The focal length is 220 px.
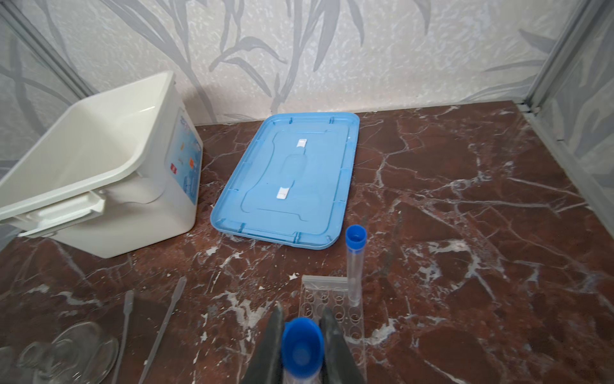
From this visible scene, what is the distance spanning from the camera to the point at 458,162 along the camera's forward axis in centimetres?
38.9

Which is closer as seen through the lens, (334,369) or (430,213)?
(334,369)

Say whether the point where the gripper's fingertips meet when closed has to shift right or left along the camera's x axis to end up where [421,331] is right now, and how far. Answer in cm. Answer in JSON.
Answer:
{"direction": "right", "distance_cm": 14.5}

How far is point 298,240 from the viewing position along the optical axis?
352mm

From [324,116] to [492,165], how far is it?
0.343 metres

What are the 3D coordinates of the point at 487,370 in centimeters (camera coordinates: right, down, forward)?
(19.7, 17.2, 22.5)

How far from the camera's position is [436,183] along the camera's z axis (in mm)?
371

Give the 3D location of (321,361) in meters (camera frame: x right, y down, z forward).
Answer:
(0.008, 0.053, 0.073)

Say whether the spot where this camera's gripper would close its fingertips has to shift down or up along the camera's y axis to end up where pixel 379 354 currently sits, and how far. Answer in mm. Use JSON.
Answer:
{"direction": "down", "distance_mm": 123}

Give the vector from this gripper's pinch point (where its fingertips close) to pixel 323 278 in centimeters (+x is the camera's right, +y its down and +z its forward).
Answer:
(3.2, 5.1, 18.3)

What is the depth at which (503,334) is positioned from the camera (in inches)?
9.41

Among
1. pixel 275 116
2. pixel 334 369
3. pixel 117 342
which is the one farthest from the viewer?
pixel 275 116

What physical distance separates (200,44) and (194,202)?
376 mm

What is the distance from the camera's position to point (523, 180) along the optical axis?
1.122 feet

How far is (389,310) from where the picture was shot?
0.896 feet

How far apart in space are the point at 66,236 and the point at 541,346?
0.634m

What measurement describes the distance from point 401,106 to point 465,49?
151 millimetres

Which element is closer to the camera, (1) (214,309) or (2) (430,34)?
(1) (214,309)

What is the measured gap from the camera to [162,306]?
33.9 cm

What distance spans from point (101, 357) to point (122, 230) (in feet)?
0.548

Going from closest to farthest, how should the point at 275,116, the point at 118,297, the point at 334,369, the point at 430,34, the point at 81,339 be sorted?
the point at 334,369 → the point at 81,339 → the point at 118,297 → the point at 430,34 → the point at 275,116

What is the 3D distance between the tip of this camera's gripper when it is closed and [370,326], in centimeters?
22.0

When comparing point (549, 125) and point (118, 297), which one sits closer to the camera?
point (118, 297)

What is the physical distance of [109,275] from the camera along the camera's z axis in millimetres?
394

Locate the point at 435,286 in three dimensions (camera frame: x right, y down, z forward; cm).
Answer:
(17.6, 11.3, 27.9)

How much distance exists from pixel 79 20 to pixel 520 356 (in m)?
1.009

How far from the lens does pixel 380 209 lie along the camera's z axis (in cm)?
36.3
